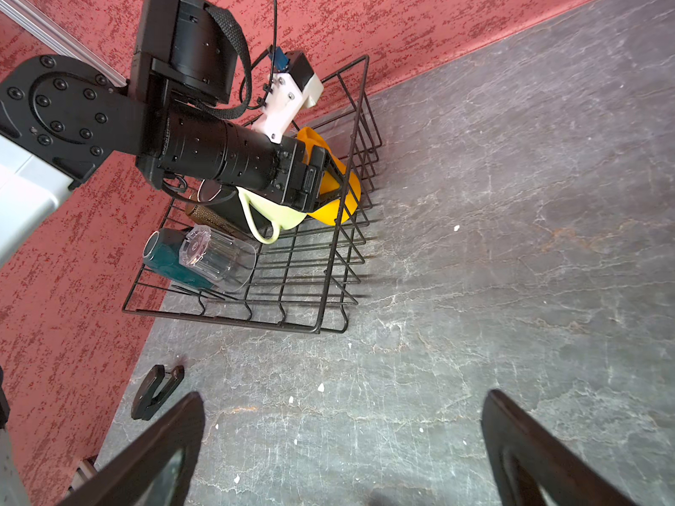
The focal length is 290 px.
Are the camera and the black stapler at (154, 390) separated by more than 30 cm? Yep
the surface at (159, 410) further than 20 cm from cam Yep
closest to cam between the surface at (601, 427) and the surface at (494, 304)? The surface at (601, 427)
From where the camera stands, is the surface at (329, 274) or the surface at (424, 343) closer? The surface at (329, 274)
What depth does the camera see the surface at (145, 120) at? Approx. 20.8 cm
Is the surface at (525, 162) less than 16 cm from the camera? Nope
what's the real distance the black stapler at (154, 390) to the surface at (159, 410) Approx. 4.8 cm
